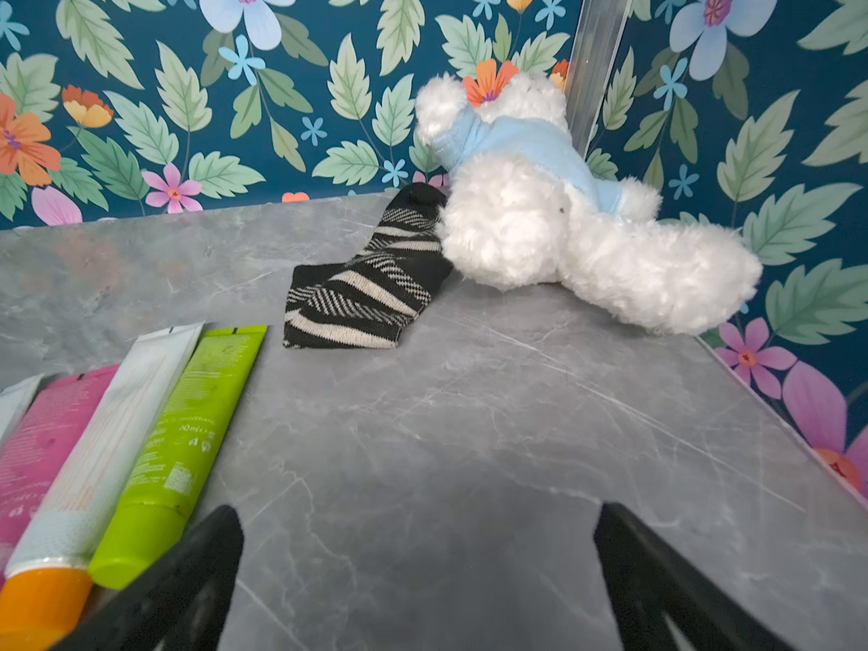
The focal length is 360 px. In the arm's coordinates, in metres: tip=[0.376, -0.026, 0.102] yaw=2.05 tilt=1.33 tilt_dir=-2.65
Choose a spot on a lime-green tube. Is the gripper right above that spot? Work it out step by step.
Lime-green tube: at (187, 429)
Going straight down, the gripper lands at: (410, 623)
Offset right in the picture ≈ -0.119 m
Offset up in the picture ≈ 0.072 m
Picture right, in the arm's axes = (cos(yaw), sin(yaw)) = (cos(2.05), sin(2.05)) = (-0.461, 0.887)
Picture up, in the arm's axes = (-sin(yaw), cos(yaw)) = (-0.887, -0.461)
Move = offset right * picture right + offset up * picture up = -0.119 * (-0.461, 0.887) + 0.072 * (-0.887, -0.461) = (-0.009, -0.139) m
New position = tip + move = (0.376, -0.026) + (-0.009, -0.139) = (0.367, -0.165) m
Distance to move = sqrt((-0.009)^2 + (-0.139)^2) = 0.139 m
Lined up (within 0.02 m)? 0.139 >= 0.02, so no
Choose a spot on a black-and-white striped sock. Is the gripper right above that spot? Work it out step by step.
Black-and-white striped sock: at (367, 293)
Going straight down, the gripper lands at: (410, 623)
Offset right in the picture ≈ -0.031 m
Offset up in the picture ≈ 0.178 m
Picture right, in the arm's axes = (cos(yaw), sin(yaw)) = (cos(2.05), sin(2.05)) = (-0.461, 0.887)
Picture up, in the arm's axes = (-sin(yaw), cos(yaw)) = (-0.887, -0.461)
Move = offset right * picture right + offset up * picture up = -0.031 * (-0.461, 0.887) + 0.178 * (-0.887, -0.461) = (-0.144, -0.110) m
New position = tip + move = (0.376, -0.026) + (-0.144, -0.110) = (0.232, -0.136) m
Distance to move = sqrt((-0.144)^2 + (-0.110)^2) = 0.181 m
Lined up (within 0.02 m)? 0.181 >= 0.02, so no
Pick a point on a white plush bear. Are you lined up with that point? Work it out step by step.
White plush bear: at (548, 225)
Going straight down, the gripper lands at: (410, 623)
Offset right in the picture ≈ 0.077 m
Offset up in the picture ≈ 0.144 m
Picture right, in the arm's axes = (cos(yaw), sin(yaw)) = (cos(2.05), sin(2.05)) = (-0.461, 0.887)
Picture up, in the arm's axes = (-sin(yaw), cos(yaw)) = (-0.887, -0.461)
Move = offset right * picture right + offset up * picture up = 0.077 * (-0.461, 0.887) + 0.144 * (-0.887, -0.461) = (-0.163, 0.002) m
New position = tip + move = (0.376, -0.026) + (-0.163, 0.002) = (0.213, -0.024) m
Distance to move = sqrt((-0.163)^2 + 0.002^2) = 0.163 m
Lined up (within 0.02 m)? 0.163 >= 0.02, so no
